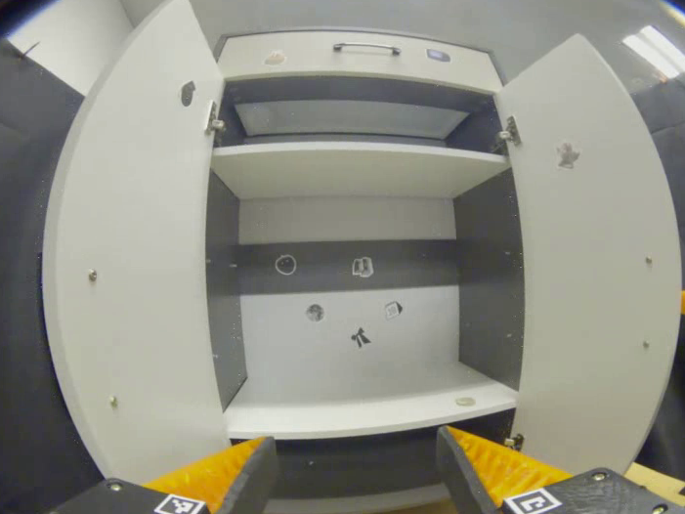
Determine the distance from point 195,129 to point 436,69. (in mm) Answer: distance from point 195,129 to point 436,69 is roughly 430 mm
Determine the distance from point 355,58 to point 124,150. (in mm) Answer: distance from point 355,58 to point 124,150 is roughly 444 mm
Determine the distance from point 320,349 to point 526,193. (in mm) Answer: distance from point 320,349 to point 526,193 is roughly 556 mm
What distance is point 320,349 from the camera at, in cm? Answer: The distance between the lens and point 320,349 is 67.9 cm.
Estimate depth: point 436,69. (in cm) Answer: The distance from the camera to point 436,69 is 46.3 cm.
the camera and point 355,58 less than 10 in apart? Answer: no
